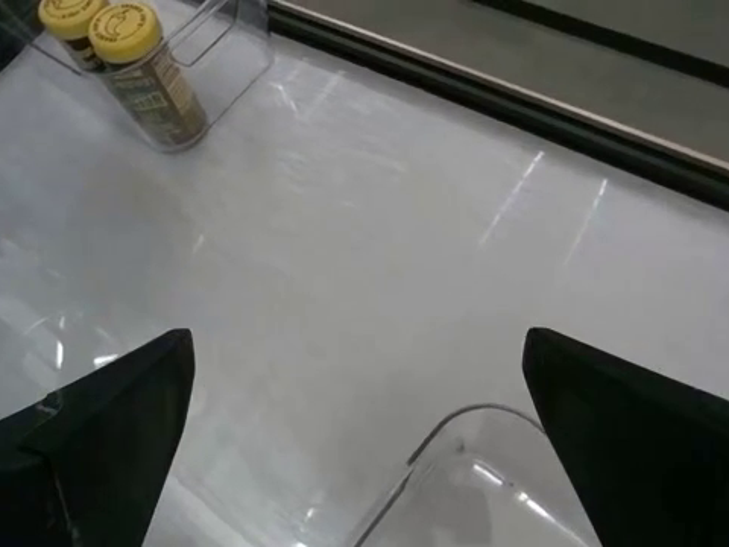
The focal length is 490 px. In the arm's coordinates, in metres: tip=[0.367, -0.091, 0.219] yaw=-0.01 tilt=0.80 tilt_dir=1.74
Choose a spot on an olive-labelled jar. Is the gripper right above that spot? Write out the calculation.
Olive-labelled jar: pixel (142, 76)
Spot straight below the gripper: (405, 446)
Gap right in the image ≈ -0.173 m
Gap up in the image ≈ 0.250 m
Image right, in the arm's axes = (cos(yaw), sin(yaw)) = (cos(-0.01), sin(-0.01)) = (1.000, -0.010)
Image up, in the arm's axes = (-sin(yaw), cos(yaw)) = (0.010, 1.000)
Move = gap right × image right + gap up × image up = -0.173 × (1.000, -0.010) + 0.250 × (0.010, 1.000) = (-0.170, 0.252) m
Target = tip + move = (0.367, -0.091) + (-0.170, 0.252) = (0.197, 0.161) m
Distance to move = √((-0.170)² + 0.252²) = 0.304 m
Lined up (within 0.02 m)? 0.304 ≥ 0.02, so no
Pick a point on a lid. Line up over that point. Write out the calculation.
Lid: pixel (125, 28)
Spot straight below the gripper: (405, 446)
Gap right in the image ≈ -0.171 m
Gap up in the image ≈ 0.263 m
Image right, in the arm's axes = (cos(yaw), sin(yaw)) = (cos(-0.01), sin(-0.01)) = (1.000, -0.010)
Image up, in the arm's axes = (-sin(yaw), cos(yaw)) = (0.010, 1.000)
Move = gap right × image right + gap up × image up = -0.171 × (1.000, -0.010) + 0.263 × (0.010, 1.000) = (-0.168, 0.265) m
Target = tip + move = (0.367, -0.091) + (-0.168, 0.265) = (0.199, 0.174) m
Distance to move = √((-0.168)² + 0.265²) = 0.314 m
Lined up to begin with (within 0.02 m)? 0.314 ≥ 0.02, so no
